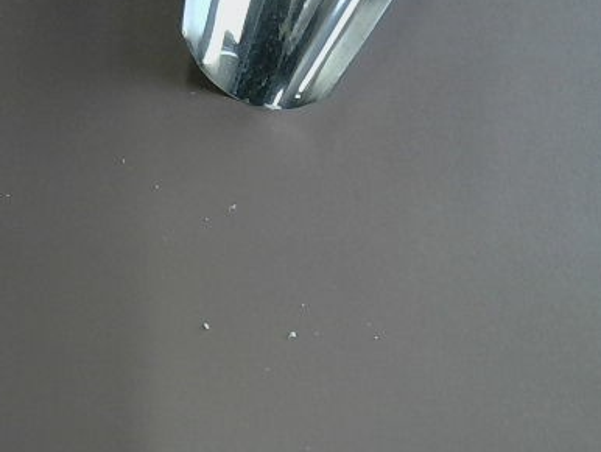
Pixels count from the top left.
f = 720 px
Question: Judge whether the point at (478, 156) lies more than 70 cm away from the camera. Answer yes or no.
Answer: no

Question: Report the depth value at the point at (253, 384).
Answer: Looks like 32.5 cm.

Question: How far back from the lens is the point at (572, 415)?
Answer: I'd estimate 33.7 cm.

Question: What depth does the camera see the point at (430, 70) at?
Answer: Depth: 33.0 cm.

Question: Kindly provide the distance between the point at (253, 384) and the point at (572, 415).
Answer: Approximately 14.8 cm.

